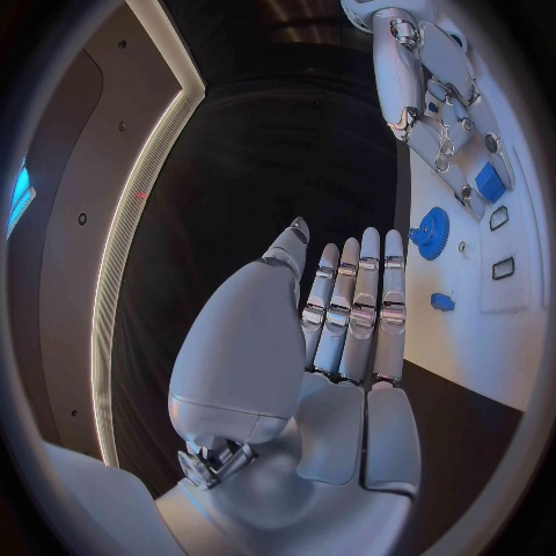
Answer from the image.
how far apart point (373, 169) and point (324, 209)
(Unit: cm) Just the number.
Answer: 27.6
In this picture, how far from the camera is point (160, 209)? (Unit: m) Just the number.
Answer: 0.834
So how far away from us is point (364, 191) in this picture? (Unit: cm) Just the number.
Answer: 54.9
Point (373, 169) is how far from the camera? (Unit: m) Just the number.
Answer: 0.549
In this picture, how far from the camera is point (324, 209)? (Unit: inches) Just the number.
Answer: 22.8
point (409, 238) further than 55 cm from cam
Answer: no
